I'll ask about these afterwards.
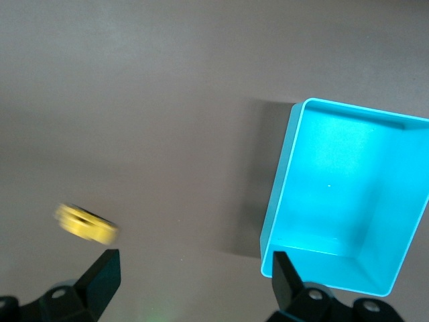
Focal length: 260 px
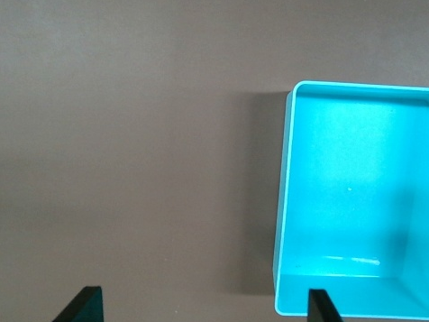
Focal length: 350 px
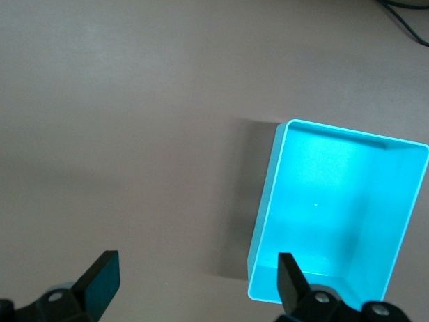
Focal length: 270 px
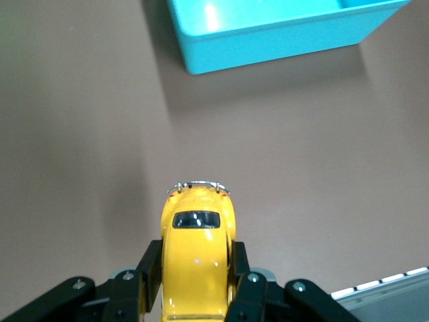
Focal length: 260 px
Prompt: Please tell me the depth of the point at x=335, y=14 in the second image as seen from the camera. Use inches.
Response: 19.8

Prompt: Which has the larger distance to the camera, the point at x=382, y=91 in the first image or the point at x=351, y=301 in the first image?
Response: point at x=351, y=301 in the first image

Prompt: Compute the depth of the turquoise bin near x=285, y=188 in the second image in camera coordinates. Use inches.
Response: 17.7

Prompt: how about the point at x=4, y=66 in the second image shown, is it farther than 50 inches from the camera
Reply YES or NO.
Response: NO

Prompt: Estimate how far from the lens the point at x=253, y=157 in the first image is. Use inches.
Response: 20.5

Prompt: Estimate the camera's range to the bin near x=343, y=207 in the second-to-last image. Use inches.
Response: 21.5

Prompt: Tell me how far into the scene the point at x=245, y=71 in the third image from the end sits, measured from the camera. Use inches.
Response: 20.6

